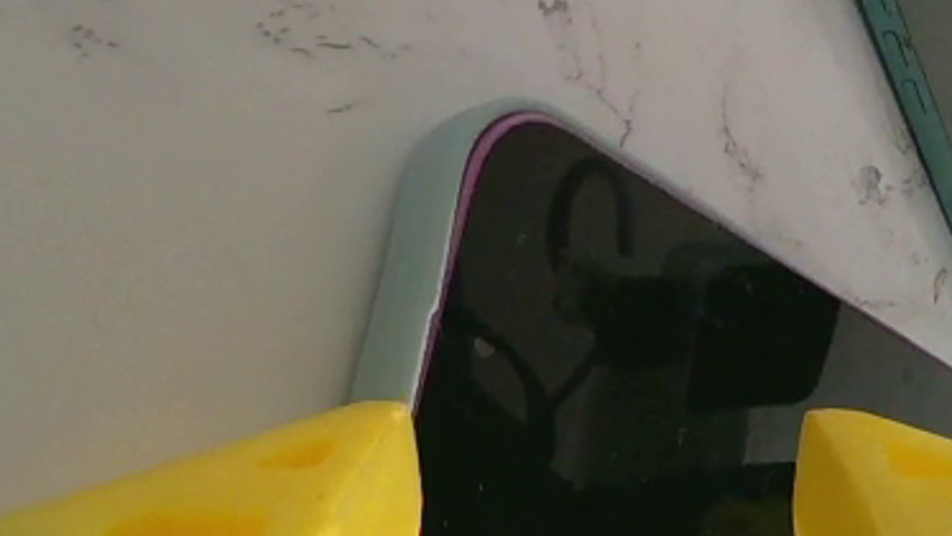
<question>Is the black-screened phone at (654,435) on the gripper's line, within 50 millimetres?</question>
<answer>Yes.</answer>
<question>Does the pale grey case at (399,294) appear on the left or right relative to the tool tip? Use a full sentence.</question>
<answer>Aligning the TCP with the pale grey case at (399,294) requires a shift to the left.</answer>
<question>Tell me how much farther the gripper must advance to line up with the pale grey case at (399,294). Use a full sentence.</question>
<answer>The forward offset of the pale grey case at (399,294) from the gripper's fingertips along the gripper's pointing direction is 0.017 metres.</answer>
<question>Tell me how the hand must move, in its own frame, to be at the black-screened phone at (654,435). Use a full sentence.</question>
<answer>Shift 0.006 metres to the right, 0.023 metres down and 0.026 metres forward.</answer>
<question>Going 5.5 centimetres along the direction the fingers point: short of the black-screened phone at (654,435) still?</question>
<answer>No.</answer>
